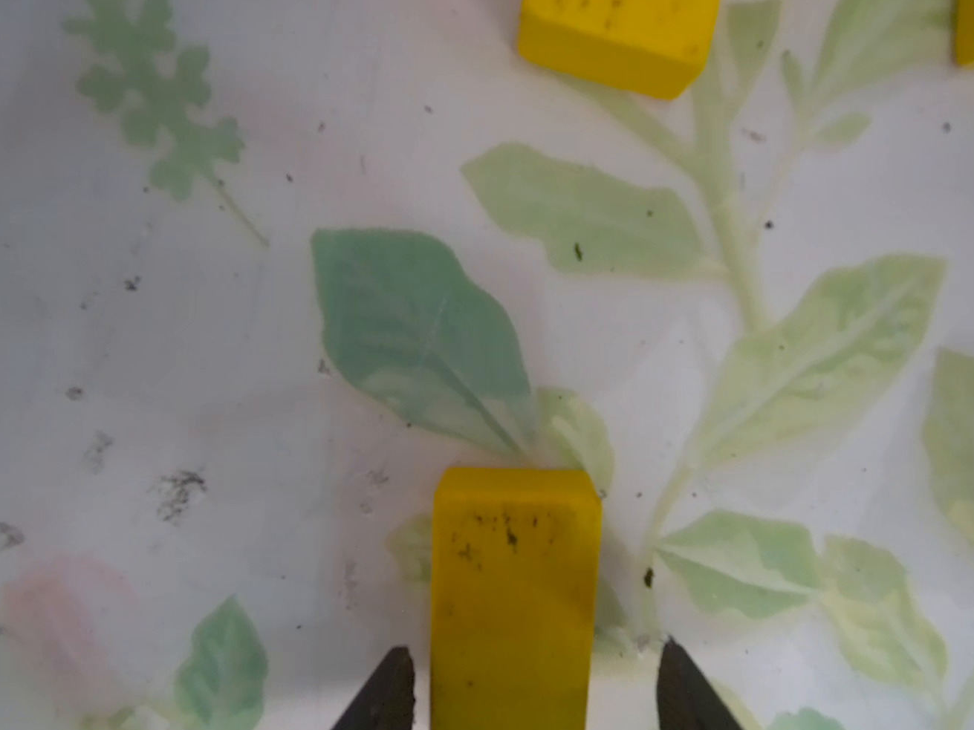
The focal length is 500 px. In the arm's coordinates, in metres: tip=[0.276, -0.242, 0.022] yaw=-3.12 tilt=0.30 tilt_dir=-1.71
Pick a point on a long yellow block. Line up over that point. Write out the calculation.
Long yellow block: pixel (514, 521)
Where the gripper would land: (541, 676)
Gap right in the picture: about -0.005 m
Gap up in the picture: about 0.032 m
Picture right, in the arm's axes = (cos(yaw), sin(yaw)) = (cos(-3.12), sin(-3.12)) = (-1.000, -0.022)
Picture up, in the arm's axes = (-sin(yaw), cos(yaw)) = (0.022, -1.000)
Move = gap right * picture right + gap up * picture up = -0.005 * (-1.000, -0.022) + 0.032 * (0.022, -1.000) = (0.006, -0.032) m
Target = tip + move = (0.276, -0.242) + (0.006, -0.032) = (0.282, -0.274) m
Distance to move = sqrt(0.006^2 + (-0.032)^2) = 0.033 m
Already lined up (within 0.02 m)? 0.033 >= 0.02, so no
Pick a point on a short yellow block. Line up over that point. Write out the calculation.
Short yellow block: pixel (618, 23)
Where the gripper would land: (541, 676)
Gap right in the picture: about 0.011 m
Gap up in the picture: about 0.104 m
Picture right, in the arm's axes = (cos(yaw), sin(yaw)) = (cos(-3.12), sin(-3.12)) = (-1.000, -0.022)
Picture up, in the arm's axes = (-sin(yaw), cos(yaw)) = (0.022, -1.000)
Move = gap right * picture right + gap up * picture up = 0.011 * (-1.000, -0.022) + 0.104 * (0.022, -1.000) = (-0.009, -0.104) m
Target = tip + move = (0.276, -0.242) + (-0.009, -0.104) = (0.267, -0.346) m
Distance to move = sqrt((-0.009)^2 + (-0.104)^2) = 0.104 m
Already lined up (within 0.02 m)? 0.104 >= 0.02, so no
